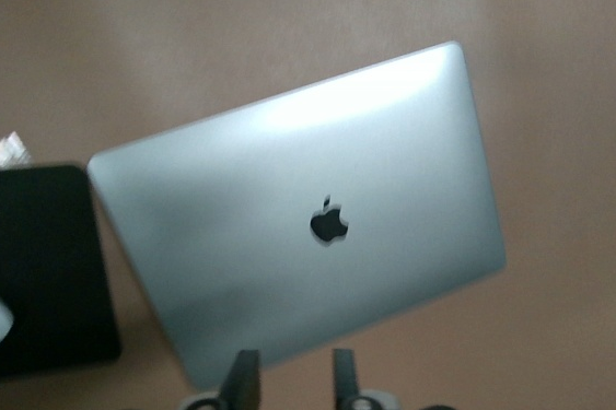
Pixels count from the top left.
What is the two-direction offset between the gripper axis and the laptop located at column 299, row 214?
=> 0.9 cm left / 4.5 cm up
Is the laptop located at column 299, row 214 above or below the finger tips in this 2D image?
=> above
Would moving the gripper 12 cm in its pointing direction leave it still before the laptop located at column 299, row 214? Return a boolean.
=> true
